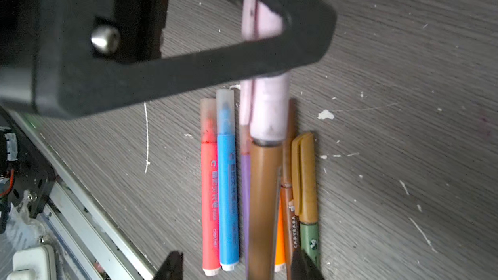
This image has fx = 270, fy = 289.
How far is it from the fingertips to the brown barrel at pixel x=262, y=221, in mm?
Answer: 16
